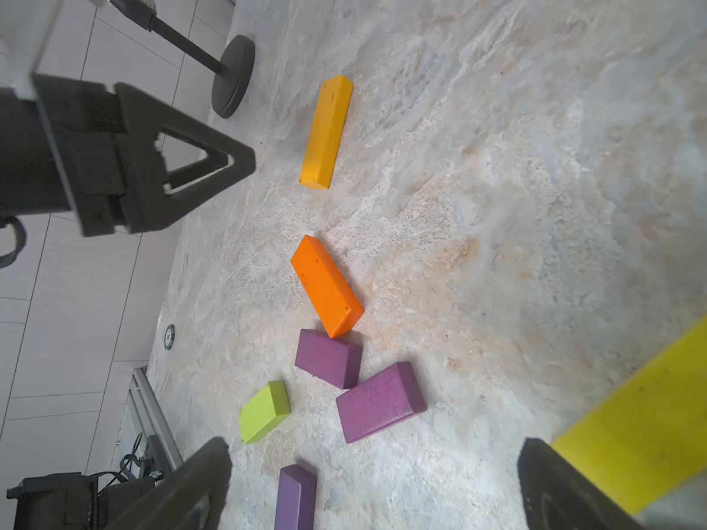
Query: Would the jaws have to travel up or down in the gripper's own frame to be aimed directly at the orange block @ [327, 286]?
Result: Go down.
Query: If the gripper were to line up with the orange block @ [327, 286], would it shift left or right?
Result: The answer is left.
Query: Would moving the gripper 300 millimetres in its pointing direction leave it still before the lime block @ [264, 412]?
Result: Nope
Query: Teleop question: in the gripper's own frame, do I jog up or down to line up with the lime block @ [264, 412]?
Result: You'd move down.
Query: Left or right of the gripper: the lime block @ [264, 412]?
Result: Left for the lime block @ [264, 412].
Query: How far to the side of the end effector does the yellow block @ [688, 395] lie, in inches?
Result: About 4.2 inches right, I think.
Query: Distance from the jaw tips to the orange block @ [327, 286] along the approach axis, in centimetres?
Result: Roughly 14.5 centimetres ahead of the tips.
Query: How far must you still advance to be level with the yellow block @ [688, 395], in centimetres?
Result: That'd be 1.2 centimetres.
